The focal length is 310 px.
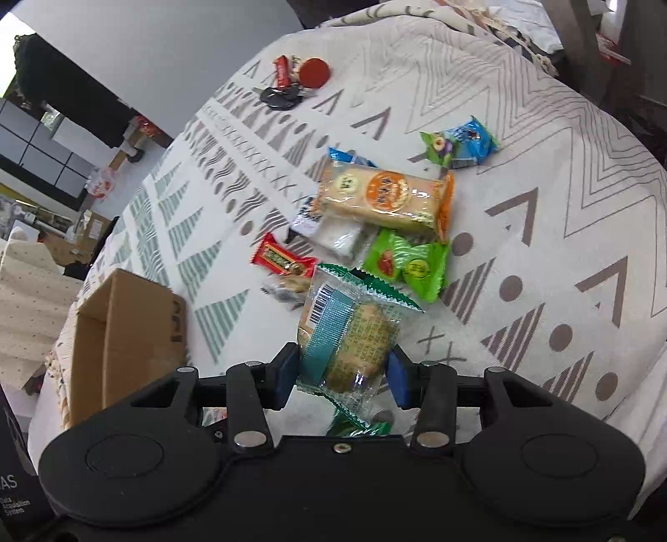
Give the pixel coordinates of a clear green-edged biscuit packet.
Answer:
(350,337)

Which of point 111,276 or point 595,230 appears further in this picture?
point 111,276

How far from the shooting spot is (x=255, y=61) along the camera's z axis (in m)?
0.462

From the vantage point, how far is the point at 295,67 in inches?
14.02

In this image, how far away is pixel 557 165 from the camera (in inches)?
7.00

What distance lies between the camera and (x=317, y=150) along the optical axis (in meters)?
0.307

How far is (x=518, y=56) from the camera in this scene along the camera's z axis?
0.643 feet

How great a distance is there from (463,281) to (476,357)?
0.051 meters

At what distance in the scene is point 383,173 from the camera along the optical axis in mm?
205

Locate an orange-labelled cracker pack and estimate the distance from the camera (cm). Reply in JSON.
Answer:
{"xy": [383, 196], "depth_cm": 20.2}

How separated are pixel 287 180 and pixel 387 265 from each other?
0.169 metres

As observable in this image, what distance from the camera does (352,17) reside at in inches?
13.38

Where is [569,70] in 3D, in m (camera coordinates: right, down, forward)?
(0.311, -0.279, 0.267)

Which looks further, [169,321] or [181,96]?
[181,96]

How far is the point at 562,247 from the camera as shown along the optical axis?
0.549 feet

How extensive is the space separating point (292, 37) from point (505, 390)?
57.2 centimetres

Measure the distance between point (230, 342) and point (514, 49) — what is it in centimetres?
45.0

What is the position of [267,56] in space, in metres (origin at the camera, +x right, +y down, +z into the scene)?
(-0.131, -0.384, 0.440)

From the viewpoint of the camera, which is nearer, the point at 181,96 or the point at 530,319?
the point at 530,319
